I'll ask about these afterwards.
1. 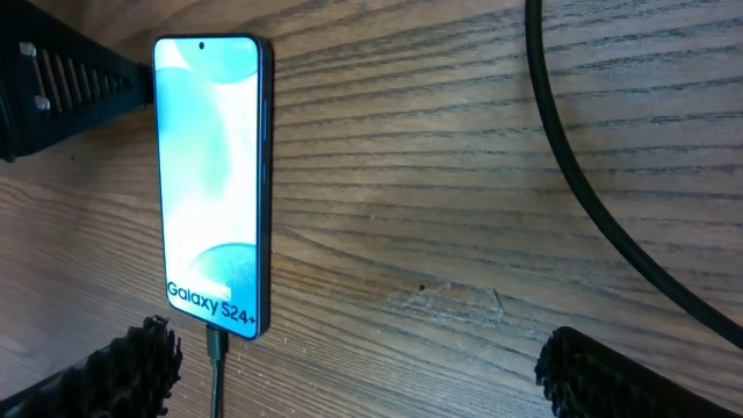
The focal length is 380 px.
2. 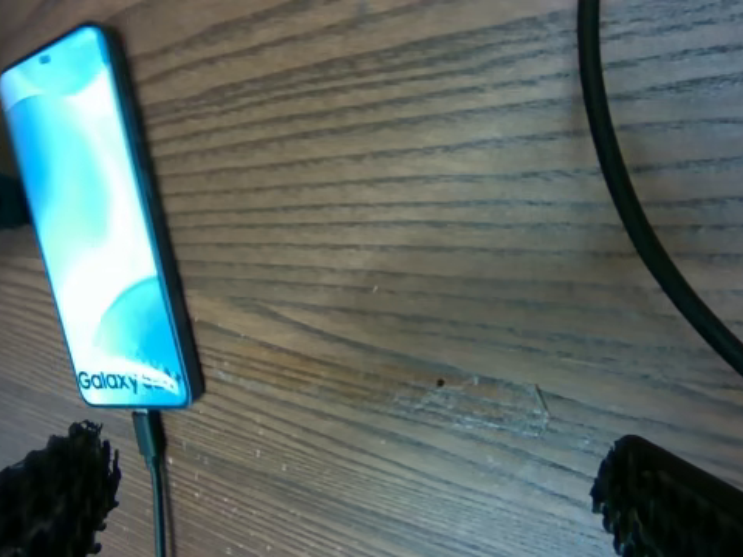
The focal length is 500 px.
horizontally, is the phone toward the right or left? left
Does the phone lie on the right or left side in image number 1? left
